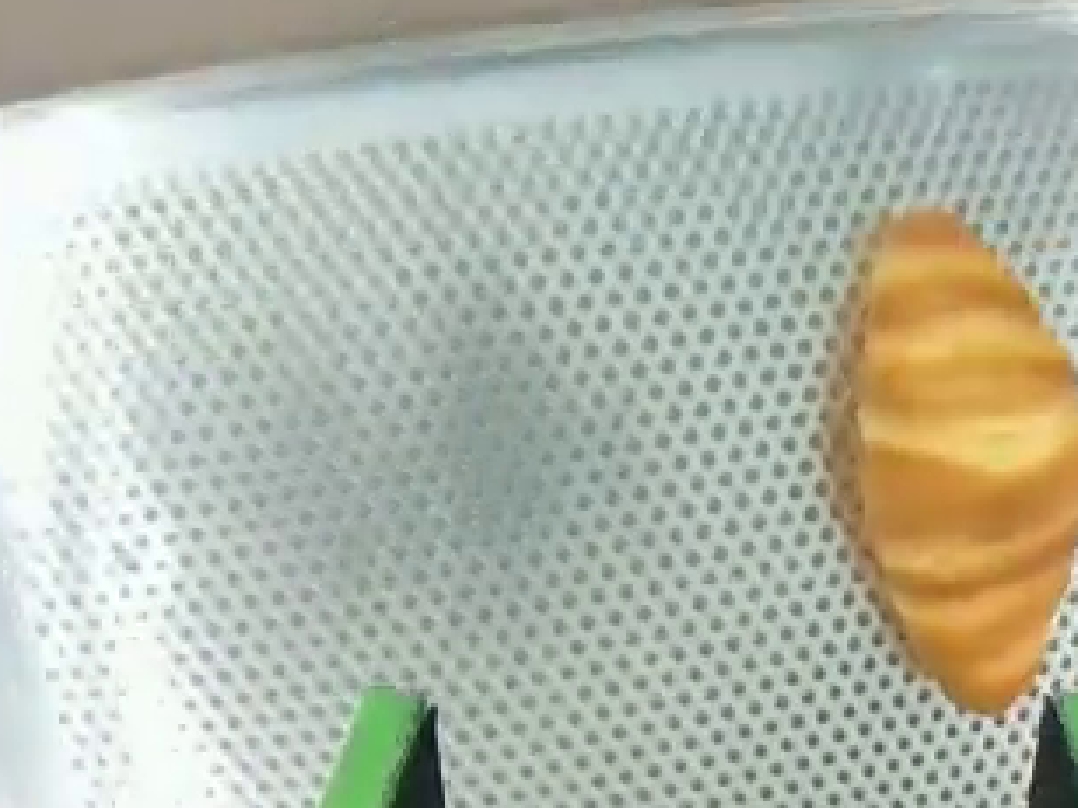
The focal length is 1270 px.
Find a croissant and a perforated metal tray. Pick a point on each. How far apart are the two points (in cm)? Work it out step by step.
Croissant: pixel (978, 449), depth ≈ 32.4 cm
Perforated metal tray: pixel (393, 362), depth ≈ 34.0 cm
Gap across the image ≈ 15.8 cm
Depth gap = 34.0 - 32.4 = 1.6 cm
Total distance = √(gap across the image² + depth gap²) = √(15.8² + 1.6²) = 15.9 cm
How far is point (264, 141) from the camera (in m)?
0.33
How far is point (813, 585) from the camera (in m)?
0.37
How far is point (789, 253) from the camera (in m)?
0.36
